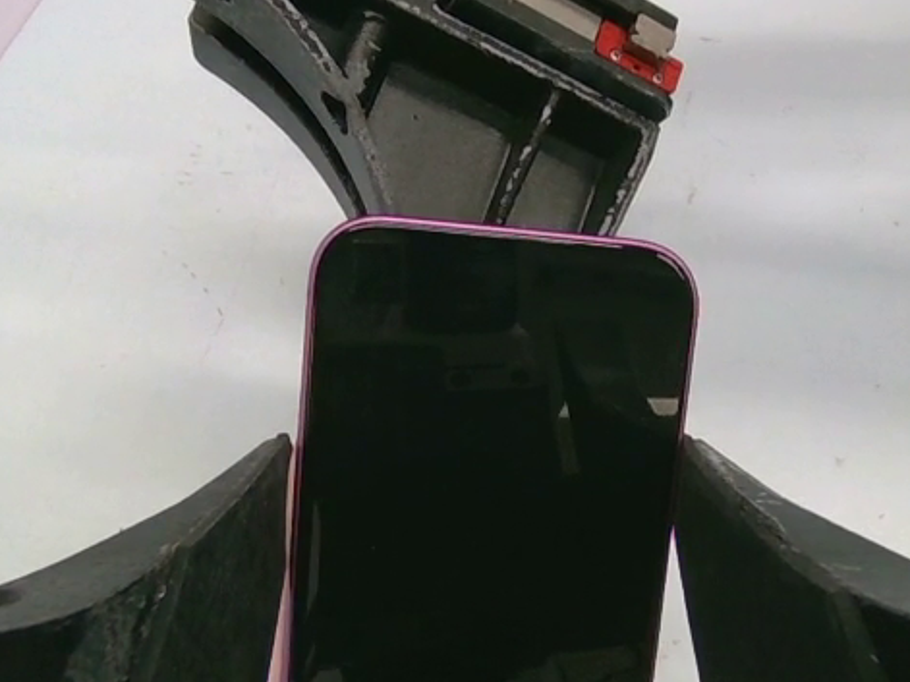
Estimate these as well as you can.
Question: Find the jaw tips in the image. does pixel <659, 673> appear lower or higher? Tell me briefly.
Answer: Pixel <659, 673> is lower in the image.

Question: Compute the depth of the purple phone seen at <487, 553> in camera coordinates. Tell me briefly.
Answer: Around 0.133 meters.

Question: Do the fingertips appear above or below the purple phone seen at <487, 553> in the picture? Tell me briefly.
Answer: The fingertips appear above the purple phone seen at <487, 553> in the picture.

